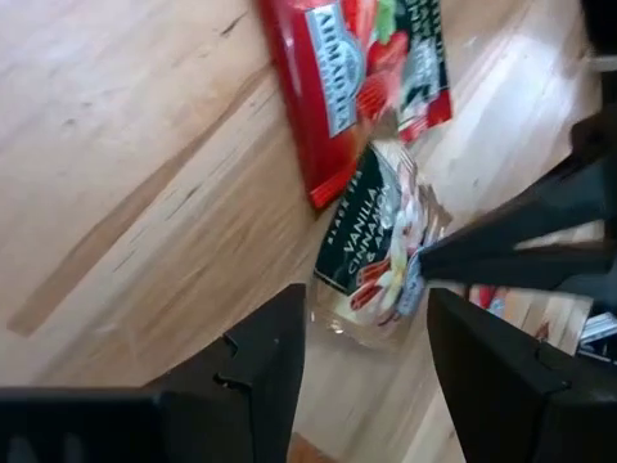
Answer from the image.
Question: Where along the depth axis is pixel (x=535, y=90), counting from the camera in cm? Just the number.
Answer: 23.2

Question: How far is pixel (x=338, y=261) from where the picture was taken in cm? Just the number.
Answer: 12.6

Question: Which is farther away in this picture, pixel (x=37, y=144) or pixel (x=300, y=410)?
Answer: pixel (x=300, y=410)

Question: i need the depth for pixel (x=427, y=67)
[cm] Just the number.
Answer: 14.1

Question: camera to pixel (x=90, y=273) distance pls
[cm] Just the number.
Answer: 8.5

